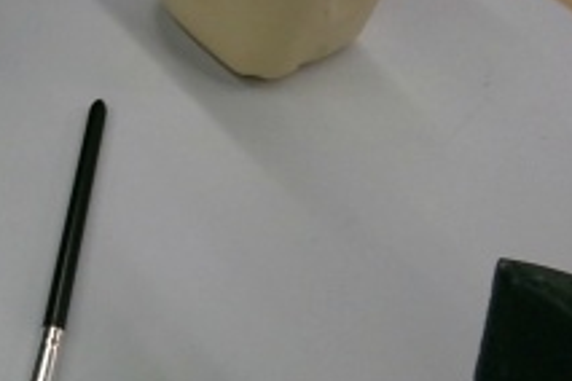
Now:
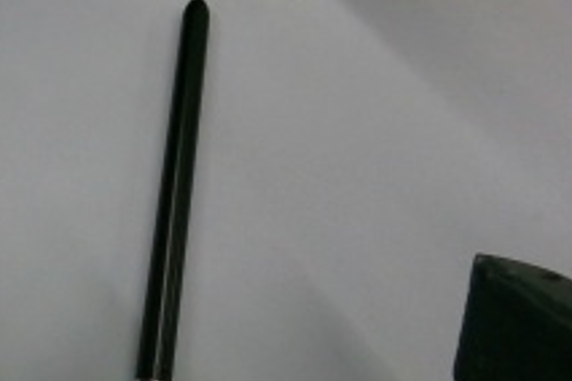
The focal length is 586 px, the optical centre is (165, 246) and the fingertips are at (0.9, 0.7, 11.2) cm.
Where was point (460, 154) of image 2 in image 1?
[270, 205]
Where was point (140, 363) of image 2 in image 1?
[45, 315]
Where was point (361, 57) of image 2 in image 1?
[207, 141]
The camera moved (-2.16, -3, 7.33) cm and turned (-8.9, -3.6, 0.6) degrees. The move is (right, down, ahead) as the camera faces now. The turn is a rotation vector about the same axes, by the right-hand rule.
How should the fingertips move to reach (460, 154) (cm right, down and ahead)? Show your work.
Match in image 1: (270, 205)
Lens distortion: small
Without the rotation = (270, 205) rotated by (8.9, 3.6, -0.6) degrees = (311, 109)
Disparity in x = 311 - 460 = -149 px
Pixels from centre = 311 - 165 = 146 px
Depth = (focal length * move right - pixels from centre * move ahead) / disparity = (586 * (-2.16) - 146 * 7.33) / (-149) = (-1265.76 - 1070.18) / (-149) = -2335.94 / (-149) = 15.7 cm
Right of the camera = (x - centre x) * depth / focal length = (460 - 165) * 15.7 / 586 = 7.9 cm
Down from the camera = (y - centre y) * depth / focal length = (154 - 246) * 15.7 / 586 = -2.5 cm
Offset = (right, down, depth) - fingertips = (7.9, -2.5, 15.7) - (0.9, 0.7, 11.2) = (7.0, -3.2, 4.5) cm
Is that point where the fingertips would close? no
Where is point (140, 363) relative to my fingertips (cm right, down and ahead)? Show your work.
Match in image 1: (45, 315)
Lens distortion: small
Without the rotation = (45, 315) rotated by (8.9, 3.6, -0.6) degrees = (84, 224)
Disparity in y = 224 - 363 = -139 px
Pixels from centre = 224 - 246 = -22 px
Depth = (focal length * move down - pixels from centre * move ahead) / disparity = (586 * (-3) - (-22) * 7.33) / (-139) = (-1758 - (-161.26)) / (-139) = -1596.74 / (-139) = 11.5 cm
Right of the camera = (x - centre x) * depth / focal length = (140 - 165) * 11.5 / 586 = -0.5 cm
Down from the camera = (y - centre y) * depth / focal length = (363 - 246) * 11.5 / 586 = 2.3 cm
Offset = (right, down, depth) - fingertips = (-0.5, 2.3, 11.5) - (0.9, 0.7, 11.2) = (-1.4, 1.6, 0.3) cm
Is that point where the fingertips would close? maybe
